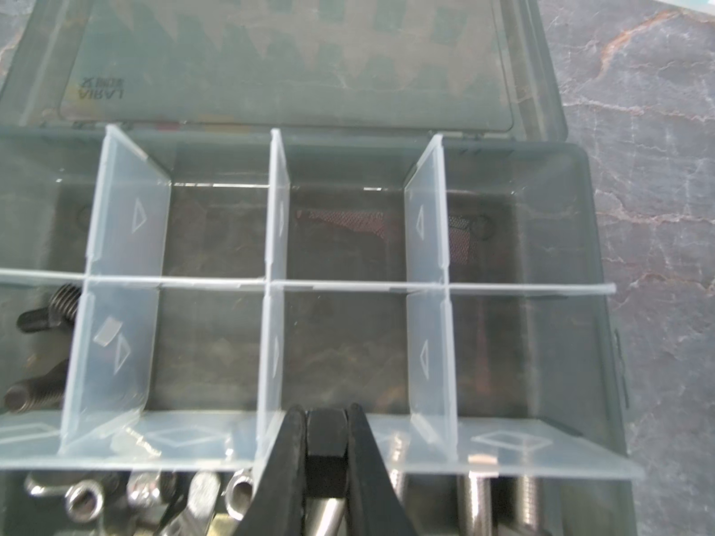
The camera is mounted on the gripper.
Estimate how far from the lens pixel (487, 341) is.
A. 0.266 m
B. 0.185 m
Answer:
B
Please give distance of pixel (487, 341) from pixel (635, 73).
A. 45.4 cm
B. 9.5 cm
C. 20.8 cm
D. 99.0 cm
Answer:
C
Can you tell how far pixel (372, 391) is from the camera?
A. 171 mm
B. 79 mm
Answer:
A
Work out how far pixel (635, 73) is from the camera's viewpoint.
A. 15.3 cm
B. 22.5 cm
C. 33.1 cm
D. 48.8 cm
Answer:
B
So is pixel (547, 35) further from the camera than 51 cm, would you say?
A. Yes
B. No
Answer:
B
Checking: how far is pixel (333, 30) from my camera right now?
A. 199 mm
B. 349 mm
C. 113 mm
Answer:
A
